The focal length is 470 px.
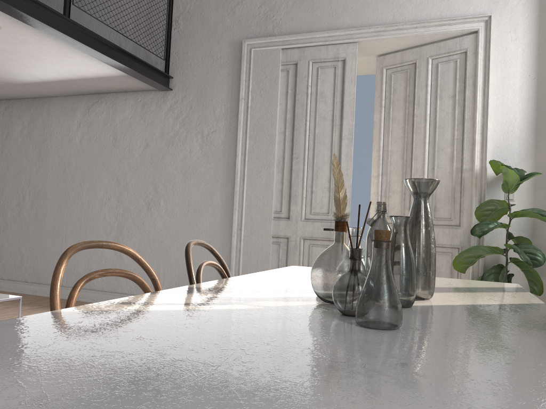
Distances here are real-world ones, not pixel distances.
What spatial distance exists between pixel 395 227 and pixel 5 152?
6.18m

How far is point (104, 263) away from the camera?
18.0ft

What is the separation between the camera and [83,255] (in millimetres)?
5597

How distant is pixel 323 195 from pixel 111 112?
108 inches

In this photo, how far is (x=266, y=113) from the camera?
4863 mm

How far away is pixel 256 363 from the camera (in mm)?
707

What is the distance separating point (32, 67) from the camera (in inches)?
187

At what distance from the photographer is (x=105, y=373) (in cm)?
63

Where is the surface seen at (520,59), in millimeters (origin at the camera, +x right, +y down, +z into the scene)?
(2123, -1276, 4053)

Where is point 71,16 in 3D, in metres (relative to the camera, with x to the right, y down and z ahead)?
(-2.50, -2.39, 5.86)

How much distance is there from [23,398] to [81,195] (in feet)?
18.1

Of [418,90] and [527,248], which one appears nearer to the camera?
[527,248]

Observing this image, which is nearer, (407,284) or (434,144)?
(407,284)

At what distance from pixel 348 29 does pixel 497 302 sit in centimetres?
365

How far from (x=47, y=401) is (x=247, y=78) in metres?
4.71

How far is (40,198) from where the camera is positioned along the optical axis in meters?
5.88

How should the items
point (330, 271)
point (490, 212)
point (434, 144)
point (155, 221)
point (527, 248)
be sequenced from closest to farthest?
1. point (330, 271)
2. point (527, 248)
3. point (490, 212)
4. point (434, 144)
5. point (155, 221)

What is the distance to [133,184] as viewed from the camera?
5.40 metres

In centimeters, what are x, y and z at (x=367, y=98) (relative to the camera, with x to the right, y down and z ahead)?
(867, -1006, 4329)

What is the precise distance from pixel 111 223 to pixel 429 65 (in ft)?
12.5

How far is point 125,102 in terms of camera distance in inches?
217

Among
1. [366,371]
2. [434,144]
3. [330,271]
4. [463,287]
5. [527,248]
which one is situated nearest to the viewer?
[366,371]
